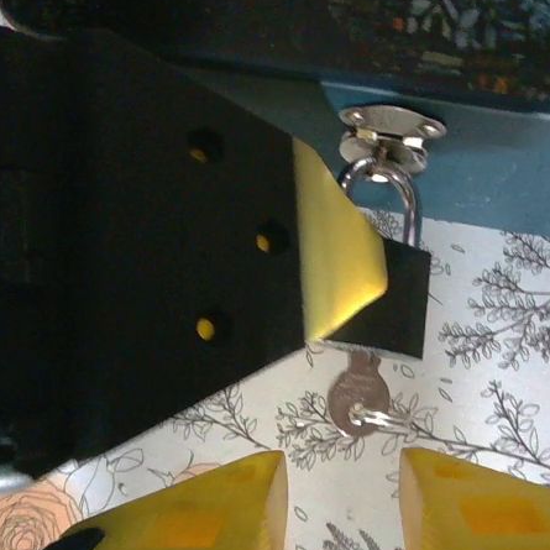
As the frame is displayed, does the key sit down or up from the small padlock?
down
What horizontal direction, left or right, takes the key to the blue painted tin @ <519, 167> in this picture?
right
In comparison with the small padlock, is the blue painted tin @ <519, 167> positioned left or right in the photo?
right
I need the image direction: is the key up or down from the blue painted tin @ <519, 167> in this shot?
down
